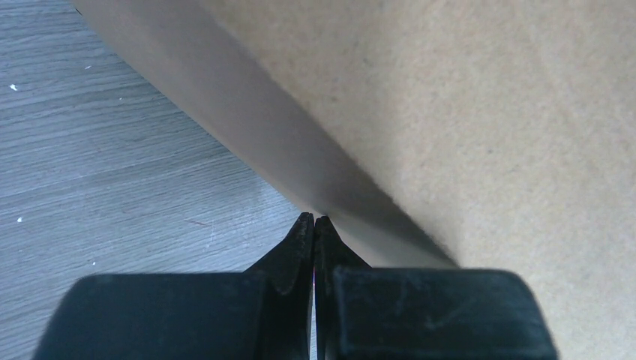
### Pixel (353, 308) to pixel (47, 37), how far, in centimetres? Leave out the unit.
22.1

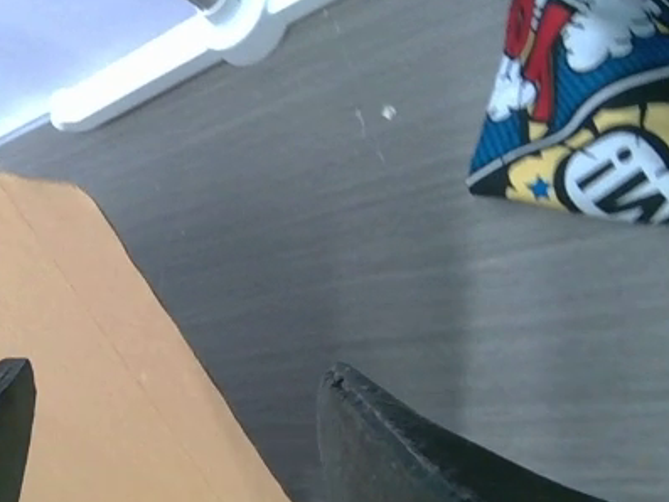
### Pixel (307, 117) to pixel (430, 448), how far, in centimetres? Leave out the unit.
36.1

